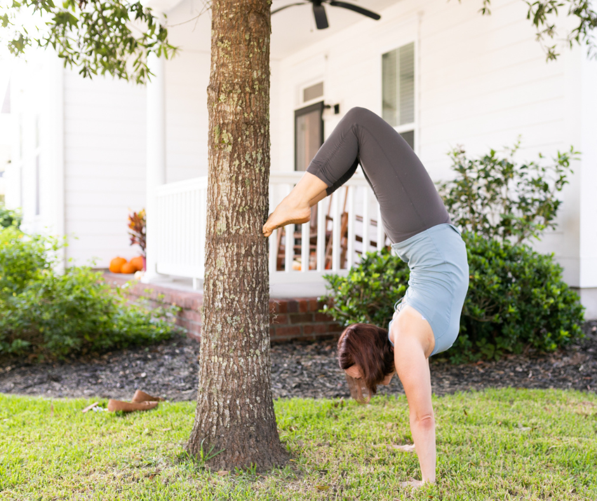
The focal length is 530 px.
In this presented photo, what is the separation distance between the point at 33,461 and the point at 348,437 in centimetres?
133

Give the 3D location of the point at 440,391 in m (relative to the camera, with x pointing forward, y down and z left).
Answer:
(3.31, 0.87, -0.88)

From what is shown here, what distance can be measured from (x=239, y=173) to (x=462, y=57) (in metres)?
4.42

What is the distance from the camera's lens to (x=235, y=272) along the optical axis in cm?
204

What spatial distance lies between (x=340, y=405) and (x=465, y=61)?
4148 millimetres

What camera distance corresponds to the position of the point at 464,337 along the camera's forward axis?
3.77m

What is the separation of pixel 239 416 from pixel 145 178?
21.5 ft

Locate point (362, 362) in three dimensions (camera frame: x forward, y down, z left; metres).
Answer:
(1.96, 0.41, -0.23)

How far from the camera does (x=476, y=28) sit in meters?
5.44

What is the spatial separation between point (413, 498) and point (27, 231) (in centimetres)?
893

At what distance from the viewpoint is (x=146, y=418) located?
2.71m

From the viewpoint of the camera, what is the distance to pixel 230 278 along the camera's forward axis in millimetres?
2039

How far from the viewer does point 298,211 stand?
6.31 ft

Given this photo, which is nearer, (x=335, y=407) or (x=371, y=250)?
(x=335, y=407)

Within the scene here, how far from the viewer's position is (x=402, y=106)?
6.45 meters

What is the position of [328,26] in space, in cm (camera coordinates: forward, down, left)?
(585, -245, -32)

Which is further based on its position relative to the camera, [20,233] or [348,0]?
[348,0]

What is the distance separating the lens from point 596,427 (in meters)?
2.58

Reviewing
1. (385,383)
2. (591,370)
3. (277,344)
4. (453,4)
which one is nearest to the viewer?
(385,383)

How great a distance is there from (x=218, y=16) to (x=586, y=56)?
3688 millimetres

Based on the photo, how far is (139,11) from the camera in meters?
2.83

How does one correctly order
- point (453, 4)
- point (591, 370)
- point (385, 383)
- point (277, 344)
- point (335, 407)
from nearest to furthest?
point (385, 383) → point (335, 407) → point (591, 370) → point (277, 344) → point (453, 4)

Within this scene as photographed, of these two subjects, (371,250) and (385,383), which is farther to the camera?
(371,250)
